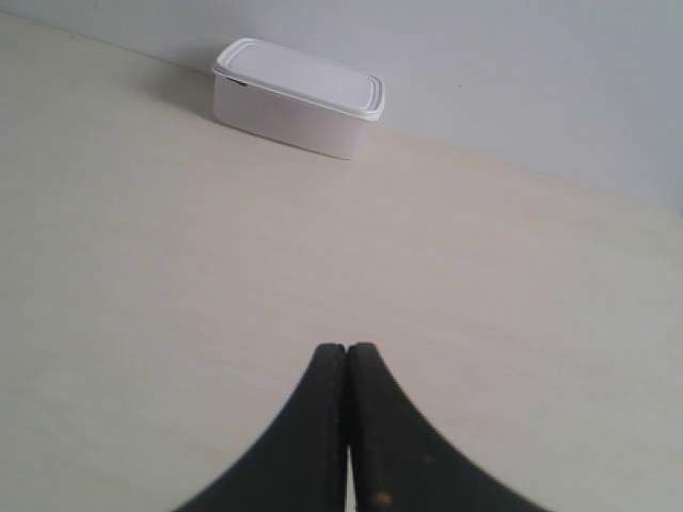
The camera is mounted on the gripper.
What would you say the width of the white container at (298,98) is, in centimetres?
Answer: 17.1 cm
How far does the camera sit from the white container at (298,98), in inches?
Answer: 21.6 in
